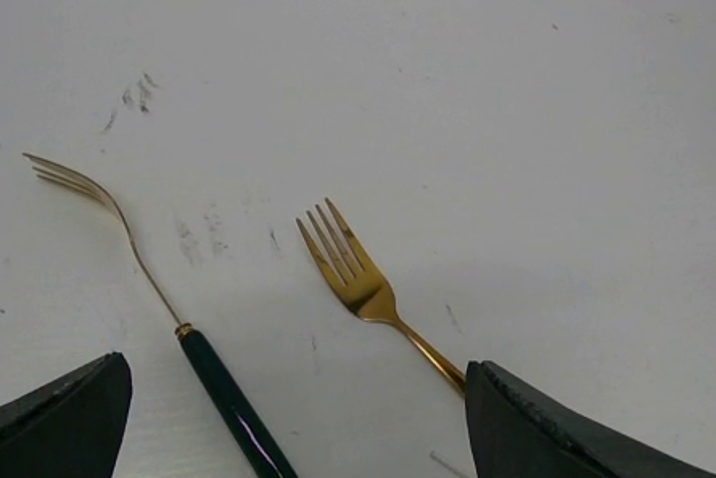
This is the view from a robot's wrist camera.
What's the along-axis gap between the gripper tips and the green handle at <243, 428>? 3.3cm.
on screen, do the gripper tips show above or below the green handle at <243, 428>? Above.
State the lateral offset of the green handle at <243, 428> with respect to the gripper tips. 2.4cm to the left.
